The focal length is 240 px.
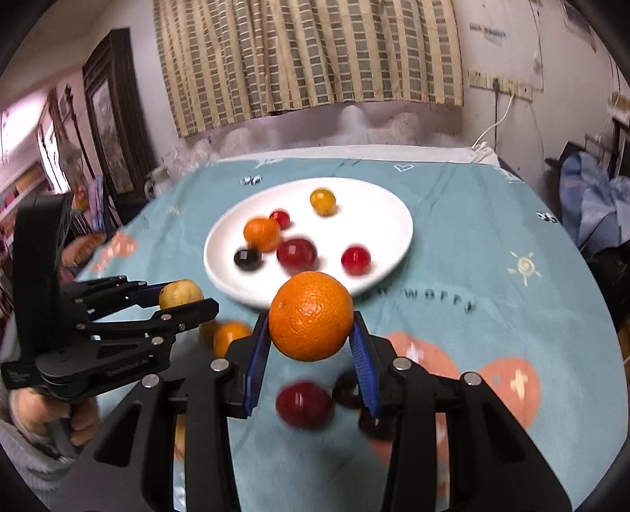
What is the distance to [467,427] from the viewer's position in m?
0.044

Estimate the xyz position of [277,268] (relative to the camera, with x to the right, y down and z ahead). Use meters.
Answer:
(-0.040, 0.013, 0.276)

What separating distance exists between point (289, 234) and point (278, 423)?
9.16 inches

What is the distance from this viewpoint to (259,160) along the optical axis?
0.635 m

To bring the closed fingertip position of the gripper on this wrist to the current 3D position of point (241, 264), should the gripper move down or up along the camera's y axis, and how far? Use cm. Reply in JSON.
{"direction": "up", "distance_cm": 2.8}

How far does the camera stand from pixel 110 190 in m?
1.376

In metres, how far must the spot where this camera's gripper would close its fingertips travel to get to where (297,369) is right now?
0.077

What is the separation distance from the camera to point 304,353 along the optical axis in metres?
0.102

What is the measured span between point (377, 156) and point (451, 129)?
641 millimetres

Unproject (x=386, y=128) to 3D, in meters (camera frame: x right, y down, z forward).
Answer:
(0.330, -0.569, 0.933)

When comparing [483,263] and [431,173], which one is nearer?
[483,263]

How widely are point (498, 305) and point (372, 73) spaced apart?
3.042ft

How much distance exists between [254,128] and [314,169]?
2.693 ft

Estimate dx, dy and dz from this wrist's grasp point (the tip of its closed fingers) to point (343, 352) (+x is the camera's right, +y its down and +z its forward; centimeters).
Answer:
(2.4, 4.2, 5.8)

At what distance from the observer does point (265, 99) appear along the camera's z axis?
0.819 meters

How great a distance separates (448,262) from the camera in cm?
23.3

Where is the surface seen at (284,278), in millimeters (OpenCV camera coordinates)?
(-29, 23, 261)

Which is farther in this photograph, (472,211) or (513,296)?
(472,211)

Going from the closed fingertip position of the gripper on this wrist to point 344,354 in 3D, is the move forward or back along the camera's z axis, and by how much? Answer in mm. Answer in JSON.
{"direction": "forward", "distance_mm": 56}

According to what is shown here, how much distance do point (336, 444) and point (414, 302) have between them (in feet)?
0.466

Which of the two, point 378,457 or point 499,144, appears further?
point 499,144

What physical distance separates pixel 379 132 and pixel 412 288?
3.151 feet

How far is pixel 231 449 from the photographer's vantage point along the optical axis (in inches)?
5.18

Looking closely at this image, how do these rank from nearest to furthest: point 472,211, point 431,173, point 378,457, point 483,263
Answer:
point 378,457
point 483,263
point 472,211
point 431,173

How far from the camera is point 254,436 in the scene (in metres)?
0.140

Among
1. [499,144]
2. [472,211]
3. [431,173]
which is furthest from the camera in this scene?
[499,144]

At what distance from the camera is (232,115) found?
3.351ft
